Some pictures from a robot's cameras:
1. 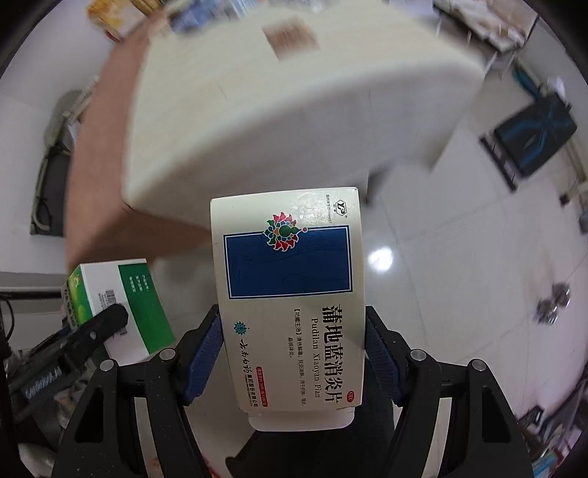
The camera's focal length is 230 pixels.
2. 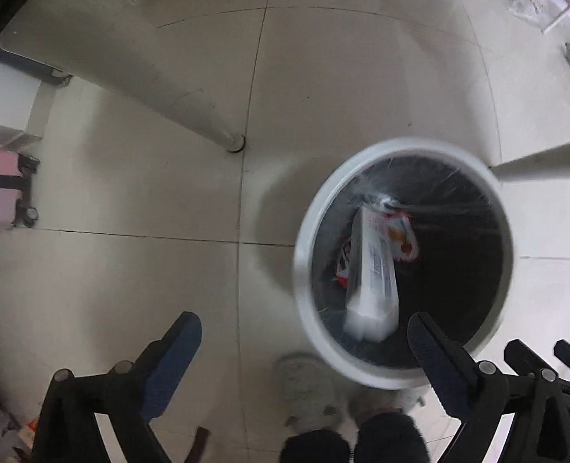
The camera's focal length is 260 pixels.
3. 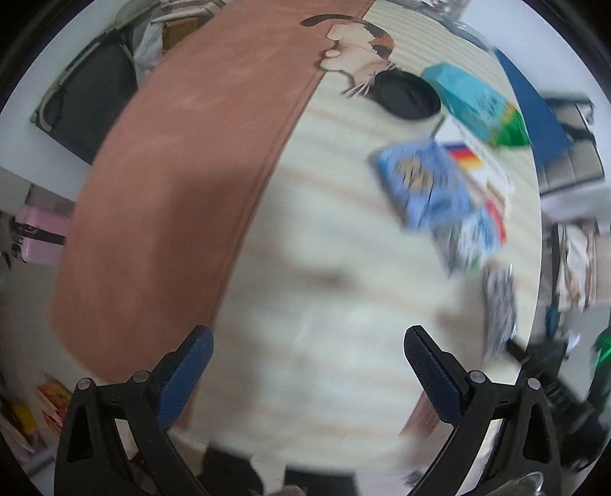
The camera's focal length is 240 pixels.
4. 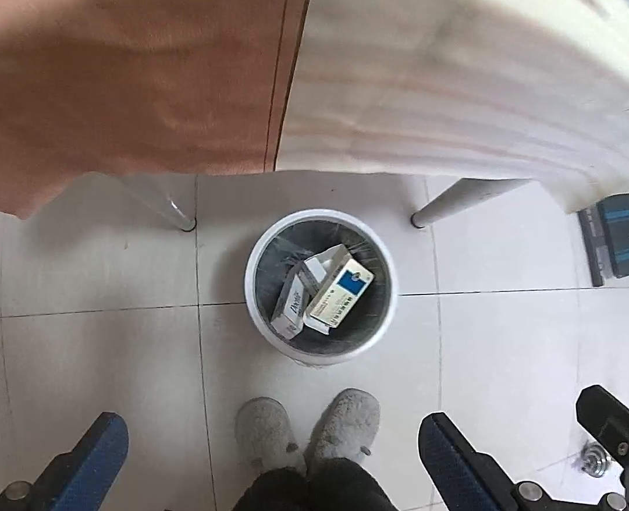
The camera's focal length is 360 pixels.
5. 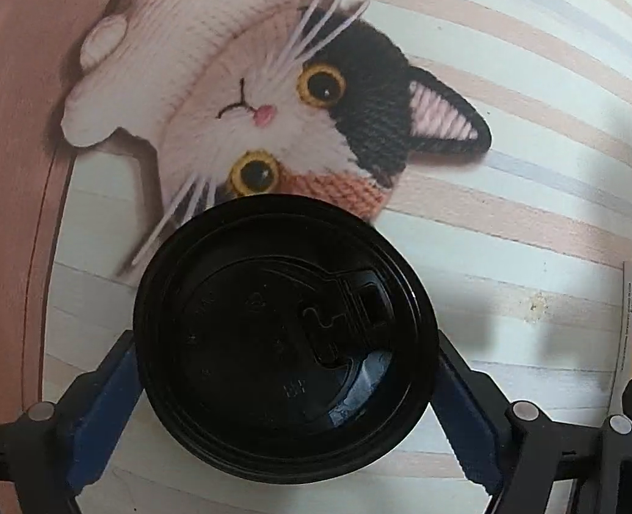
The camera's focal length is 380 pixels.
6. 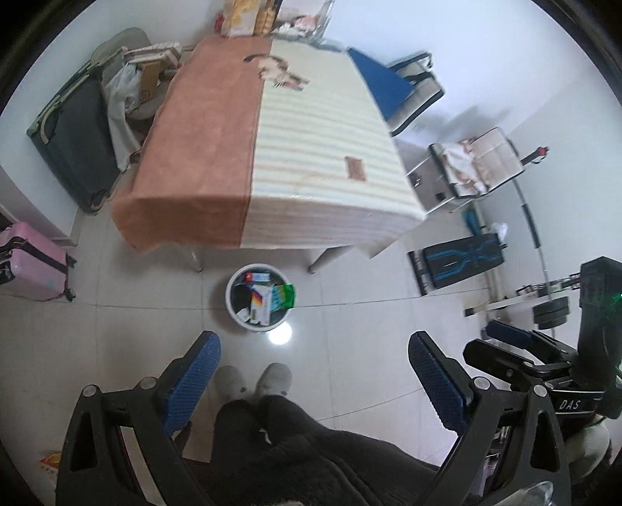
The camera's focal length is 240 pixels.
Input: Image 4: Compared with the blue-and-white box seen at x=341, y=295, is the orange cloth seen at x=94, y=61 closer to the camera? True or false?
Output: True.
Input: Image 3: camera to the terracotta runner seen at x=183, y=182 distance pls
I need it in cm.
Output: Looks like 20.1 centimetres.
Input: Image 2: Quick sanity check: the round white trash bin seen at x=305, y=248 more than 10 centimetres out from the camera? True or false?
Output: True.
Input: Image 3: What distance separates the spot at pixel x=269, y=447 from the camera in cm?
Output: The camera is 17.6 centimetres from the spot at pixel x=269, y=447.
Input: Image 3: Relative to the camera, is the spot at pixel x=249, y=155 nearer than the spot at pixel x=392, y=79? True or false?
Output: True.
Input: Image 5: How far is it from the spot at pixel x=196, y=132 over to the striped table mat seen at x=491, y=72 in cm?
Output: The distance is about 12.3 centimetres.
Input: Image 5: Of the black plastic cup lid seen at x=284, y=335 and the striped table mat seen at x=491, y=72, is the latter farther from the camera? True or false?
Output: True.
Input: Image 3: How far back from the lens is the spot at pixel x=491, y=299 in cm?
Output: It's about 21.7 centimetres away.
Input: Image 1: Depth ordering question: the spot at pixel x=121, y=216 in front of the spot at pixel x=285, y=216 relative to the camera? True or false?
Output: False.
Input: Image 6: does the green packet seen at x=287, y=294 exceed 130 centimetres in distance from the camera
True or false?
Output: False.
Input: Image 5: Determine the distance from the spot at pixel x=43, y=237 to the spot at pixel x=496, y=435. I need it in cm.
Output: Close to 16.7 centimetres.
